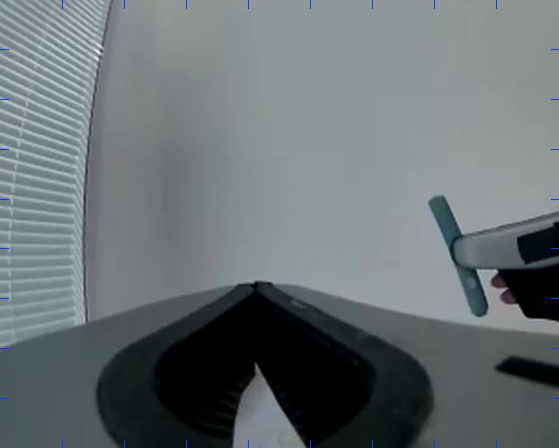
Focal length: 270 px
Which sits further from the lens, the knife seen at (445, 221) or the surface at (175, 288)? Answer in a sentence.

The surface at (175, 288) is farther.

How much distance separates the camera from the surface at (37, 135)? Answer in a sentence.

It's roughly 409 millimeters from the lens.

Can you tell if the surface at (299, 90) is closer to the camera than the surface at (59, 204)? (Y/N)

N

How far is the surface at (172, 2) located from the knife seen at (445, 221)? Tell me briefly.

About 1167 millimeters.

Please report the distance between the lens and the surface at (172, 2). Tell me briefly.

Close to 790 millimeters.

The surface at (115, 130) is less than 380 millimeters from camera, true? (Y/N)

N

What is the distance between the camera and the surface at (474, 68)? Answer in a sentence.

The camera is 584 millimeters from the surface at (474, 68).

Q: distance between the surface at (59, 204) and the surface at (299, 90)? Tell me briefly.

Somewhere around 664 millimeters.

